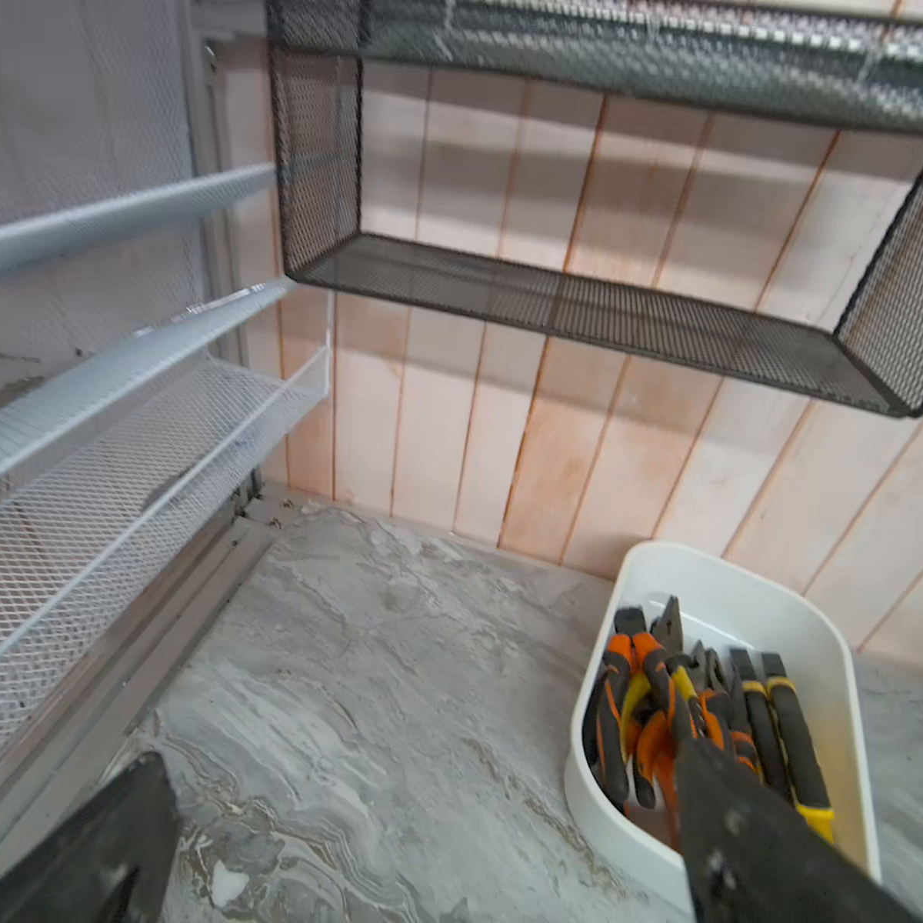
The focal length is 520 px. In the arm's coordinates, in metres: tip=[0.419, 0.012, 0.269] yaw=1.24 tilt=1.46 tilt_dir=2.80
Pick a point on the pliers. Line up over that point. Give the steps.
Pliers: at (651, 704)
Going straight down, the gripper lands: below the picture
Error right in the picture ≈ 0.172 m
Error up in the picture ≈ 0.160 m
Picture right, in the arm's axes = (cos(yaw), sin(yaw)) = (cos(1.24), sin(1.24)) = (0.325, 0.946)
Picture up, in the arm's axes = (-sin(yaw), cos(yaw)) = (-0.946, 0.325)
Move = error right × picture right + error up × picture up = 0.172 × (0.325, 0.946) + 0.160 × (-0.946, 0.325) = (-0.095, 0.215) m
New position = tip + move = (0.419, 0.012) + (-0.095, 0.215) = (0.324, 0.227) m
Length of the move = √((-0.095)² + 0.215²) = 0.235 m
Lined up before the move (within 0.02 m)? 0.235 ≥ 0.02, so no
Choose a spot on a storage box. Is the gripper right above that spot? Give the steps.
Storage box: at (764, 594)
Going straight down, the gripper lands: below the picture
Error right in the picture ≈ 0.293 m
Error up in the picture ≈ 0.248 m
Picture right, in the arm's axes = (cos(yaw), sin(yaw)) = (cos(1.24), sin(1.24)) = (0.325, 0.946)
Picture up, in the arm's axes = (-sin(yaw), cos(yaw)) = (-0.946, 0.325)
Move = error right × picture right + error up × picture up = 0.293 × (0.325, 0.946) + 0.248 × (-0.946, 0.325) = (-0.139, 0.358) m
New position = tip + move = (0.419, 0.012) + (-0.139, 0.358) = (0.280, 0.370) m
Length of the move = √((-0.139)² + 0.358²) = 0.384 m
Lined up (within 0.02 m)? 0.384 ≥ 0.02, so no
